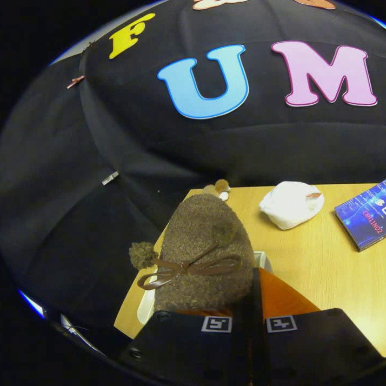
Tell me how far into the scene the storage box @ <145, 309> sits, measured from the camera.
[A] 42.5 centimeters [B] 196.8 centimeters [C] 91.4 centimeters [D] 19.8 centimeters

[A]

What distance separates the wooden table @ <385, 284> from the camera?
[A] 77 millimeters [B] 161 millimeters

[B]

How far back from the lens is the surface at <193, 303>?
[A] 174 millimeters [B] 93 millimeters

[B]

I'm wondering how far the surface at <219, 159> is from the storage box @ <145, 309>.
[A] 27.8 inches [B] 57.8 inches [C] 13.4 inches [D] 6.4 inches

[A]

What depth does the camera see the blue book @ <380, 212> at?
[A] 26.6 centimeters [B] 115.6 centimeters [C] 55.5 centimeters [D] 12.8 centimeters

[A]

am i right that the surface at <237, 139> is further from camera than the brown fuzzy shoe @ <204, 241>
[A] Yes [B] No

[A]

